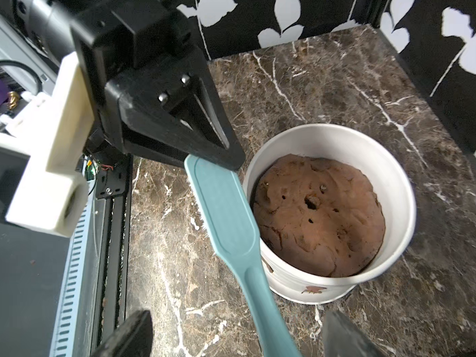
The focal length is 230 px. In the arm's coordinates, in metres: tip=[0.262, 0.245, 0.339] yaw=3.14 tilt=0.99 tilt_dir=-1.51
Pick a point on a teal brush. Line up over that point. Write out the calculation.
Teal brush: at (228, 219)
Where the gripper would land: (252, 327)
Offset right in the picture ≈ -0.007 m
Offset up in the picture ≈ 0.055 m
Picture right, in the arm's axes = (cos(yaw), sin(yaw)) = (cos(3.14), sin(3.14)) = (-1.000, 0.002)
Picture up, in the arm's axes = (-sin(yaw), cos(yaw)) = (-0.002, -1.000)
Move = offset right × picture right + offset up × picture up = -0.007 × (-1.000, 0.002) + 0.055 × (-0.002, -1.000) = (0.007, -0.055) m
Target = tip + move = (0.262, 0.245) + (0.007, -0.055) = (0.269, 0.190) m
Length of the move = √(0.007² + (-0.055)²) = 0.055 m
Lined up to begin with (within 0.02 m)? 0.055 ≥ 0.02, so no
